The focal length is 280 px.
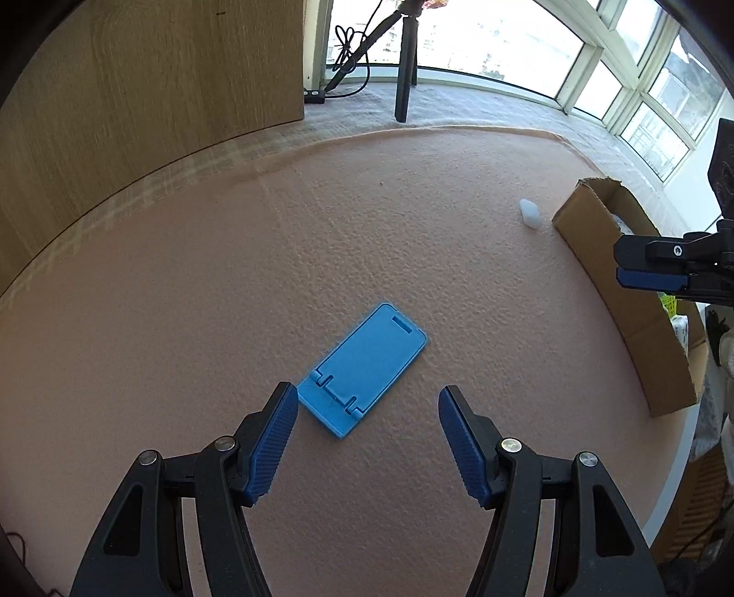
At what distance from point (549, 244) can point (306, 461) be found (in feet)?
0.883

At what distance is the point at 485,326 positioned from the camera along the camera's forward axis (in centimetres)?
17.6

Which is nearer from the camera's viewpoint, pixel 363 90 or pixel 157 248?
pixel 157 248

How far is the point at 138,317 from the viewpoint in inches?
5.60

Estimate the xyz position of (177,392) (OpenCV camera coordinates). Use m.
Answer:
(-0.109, 0.045, 0.129)

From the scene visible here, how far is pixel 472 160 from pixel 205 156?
28.4 centimetres

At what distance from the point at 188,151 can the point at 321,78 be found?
210mm

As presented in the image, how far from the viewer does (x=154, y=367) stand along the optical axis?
0.132 metres

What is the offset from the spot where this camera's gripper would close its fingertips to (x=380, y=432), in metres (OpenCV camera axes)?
(0.006, 0.028, 0.009)

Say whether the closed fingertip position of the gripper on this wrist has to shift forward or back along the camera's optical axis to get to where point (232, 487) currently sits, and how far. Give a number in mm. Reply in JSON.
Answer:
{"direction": "back", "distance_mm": 72}

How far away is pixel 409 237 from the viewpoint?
199mm

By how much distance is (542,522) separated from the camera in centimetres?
12.1

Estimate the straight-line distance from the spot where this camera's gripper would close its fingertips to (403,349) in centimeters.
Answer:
3.6

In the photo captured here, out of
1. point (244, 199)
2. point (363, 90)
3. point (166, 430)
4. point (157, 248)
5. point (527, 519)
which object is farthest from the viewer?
point (363, 90)

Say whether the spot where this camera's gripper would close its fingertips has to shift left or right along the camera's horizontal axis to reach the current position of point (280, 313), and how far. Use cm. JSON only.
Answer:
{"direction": "left", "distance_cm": 5.2}

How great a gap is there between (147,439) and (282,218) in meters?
0.174

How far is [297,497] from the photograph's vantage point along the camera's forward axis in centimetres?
11.8

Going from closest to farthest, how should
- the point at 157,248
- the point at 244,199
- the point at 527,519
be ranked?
the point at 527,519 → the point at 157,248 → the point at 244,199

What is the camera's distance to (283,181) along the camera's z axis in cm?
20.9

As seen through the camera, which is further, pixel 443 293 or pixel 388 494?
pixel 443 293

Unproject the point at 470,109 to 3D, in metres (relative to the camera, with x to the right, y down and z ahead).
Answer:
(0.170, -0.338, 0.359)

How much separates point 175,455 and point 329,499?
0.088 metres

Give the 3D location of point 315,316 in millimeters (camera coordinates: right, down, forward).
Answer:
(-31, 2, 162)

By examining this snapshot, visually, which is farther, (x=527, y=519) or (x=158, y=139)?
(x=158, y=139)

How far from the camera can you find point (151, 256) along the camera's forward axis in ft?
0.533

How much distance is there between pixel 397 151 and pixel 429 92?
0.250 m

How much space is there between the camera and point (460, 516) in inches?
4.82
